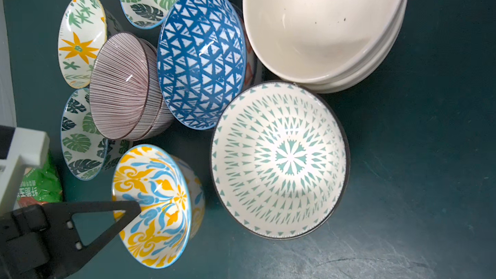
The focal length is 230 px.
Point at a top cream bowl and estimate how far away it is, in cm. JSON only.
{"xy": [318, 13], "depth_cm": 20.8}
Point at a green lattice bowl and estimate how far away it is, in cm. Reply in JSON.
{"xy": [279, 151], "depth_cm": 23.4}
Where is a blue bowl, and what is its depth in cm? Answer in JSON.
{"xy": [202, 50], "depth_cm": 26.3}
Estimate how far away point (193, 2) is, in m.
0.22
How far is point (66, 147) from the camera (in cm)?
35.7
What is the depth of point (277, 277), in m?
0.27
